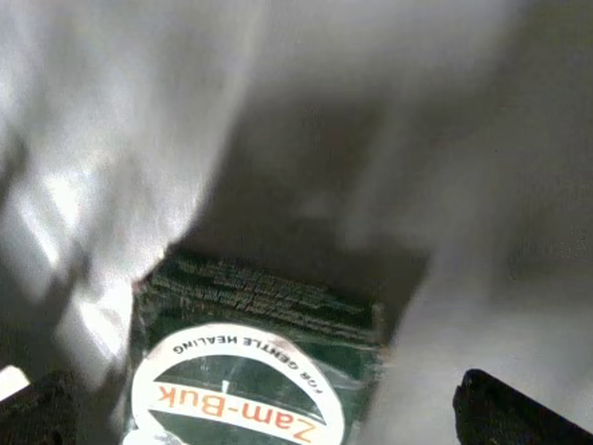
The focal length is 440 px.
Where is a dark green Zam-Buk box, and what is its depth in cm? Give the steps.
Pixel: (255, 357)
Edges: (130, 352), (366, 404)
Apparent size = √((366 - 130)² + (404 - 352)²) = 242 px
Actual size ≈ 6.1 cm
Distance = focal length × actual size / apparent size = 440 × 6.1 / 242 = 11.1 cm
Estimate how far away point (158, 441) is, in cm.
12.2
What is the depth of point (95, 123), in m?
0.119
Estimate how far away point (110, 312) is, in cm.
13.9
